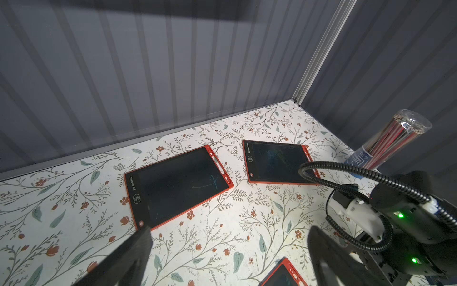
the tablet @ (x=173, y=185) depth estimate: 377 mm
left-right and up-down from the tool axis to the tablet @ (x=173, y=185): left by 128 mm and down by 167 mm
